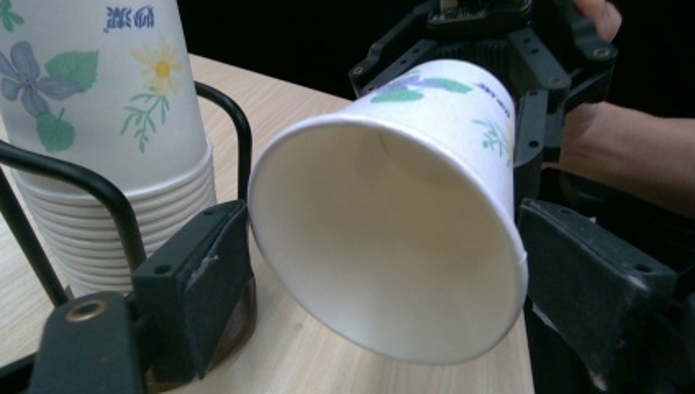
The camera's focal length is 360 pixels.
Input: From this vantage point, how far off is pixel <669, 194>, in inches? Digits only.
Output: 10.5
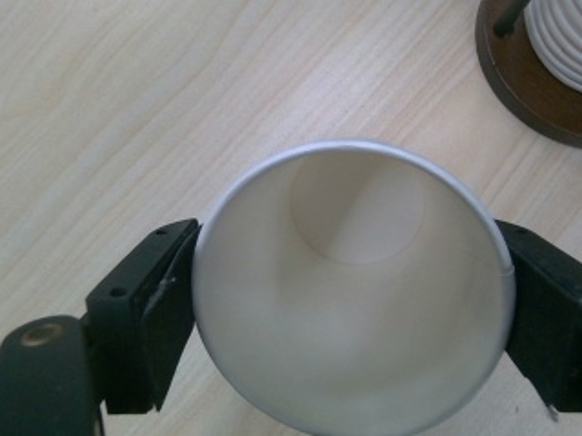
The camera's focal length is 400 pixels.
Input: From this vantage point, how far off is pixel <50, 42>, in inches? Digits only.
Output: 7.7
